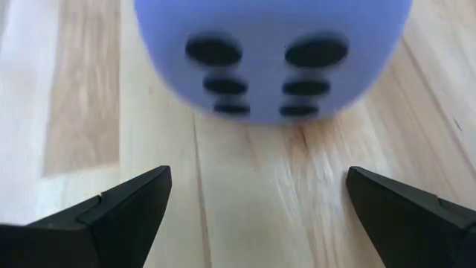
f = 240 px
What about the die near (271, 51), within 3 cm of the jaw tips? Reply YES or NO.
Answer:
NO.
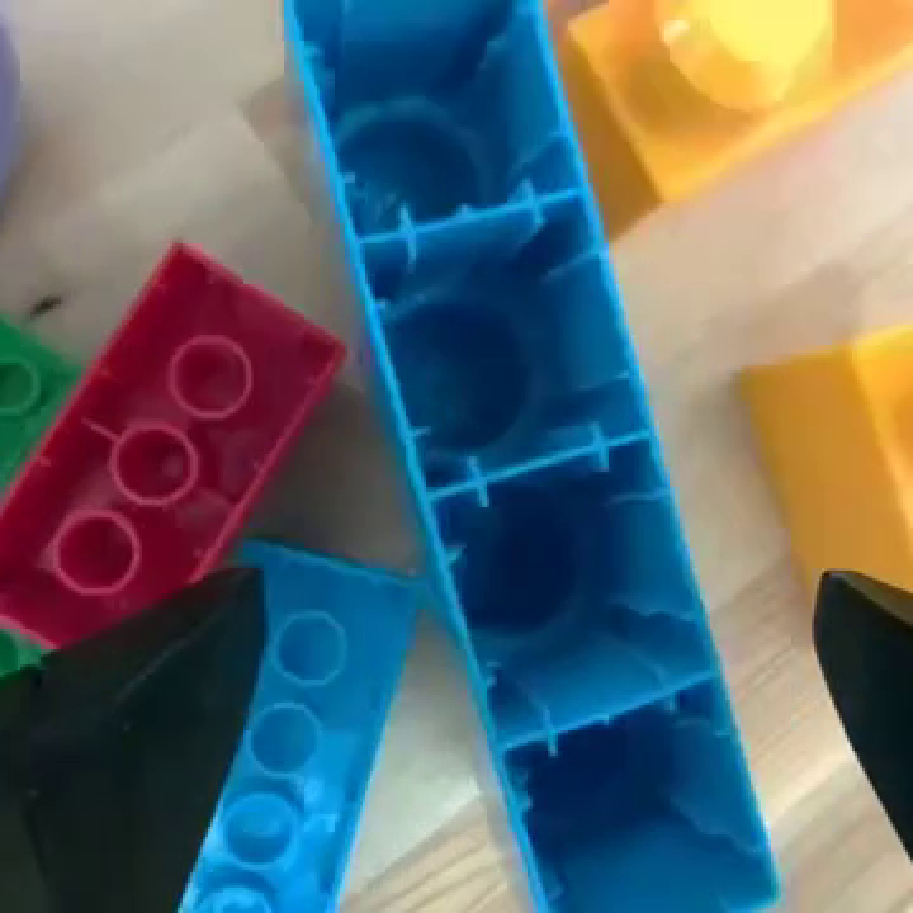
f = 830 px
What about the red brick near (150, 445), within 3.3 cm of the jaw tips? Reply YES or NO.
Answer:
NO.
